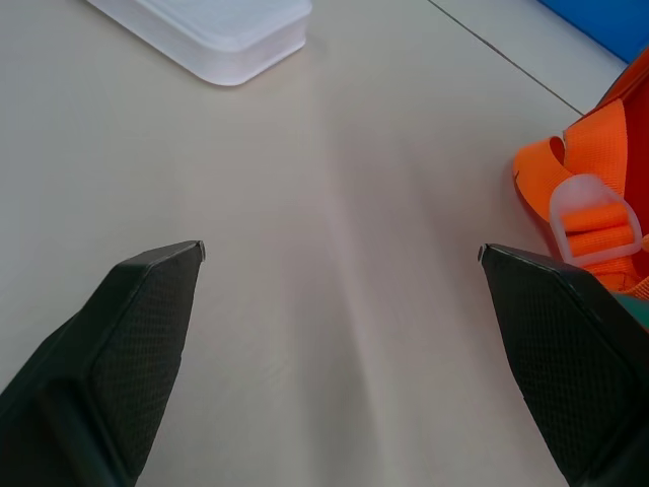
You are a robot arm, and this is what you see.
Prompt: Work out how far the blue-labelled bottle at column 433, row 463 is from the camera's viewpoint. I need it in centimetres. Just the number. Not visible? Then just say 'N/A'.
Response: N/A

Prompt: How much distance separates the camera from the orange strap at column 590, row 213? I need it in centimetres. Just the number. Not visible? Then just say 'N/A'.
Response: 18.3

